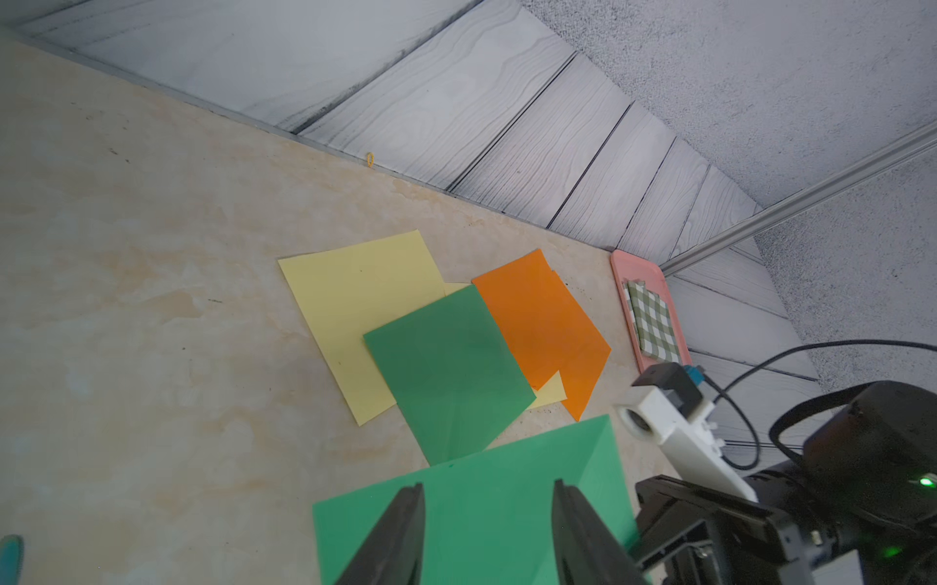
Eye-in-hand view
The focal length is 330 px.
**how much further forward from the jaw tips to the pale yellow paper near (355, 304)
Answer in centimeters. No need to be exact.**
approx. 29 cm

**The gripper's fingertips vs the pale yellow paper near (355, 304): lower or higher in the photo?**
lower

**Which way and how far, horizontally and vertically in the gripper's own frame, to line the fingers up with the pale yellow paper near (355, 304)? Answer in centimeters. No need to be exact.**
left: 15 cm, then down: 8 cm

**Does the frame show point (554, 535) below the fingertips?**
yes

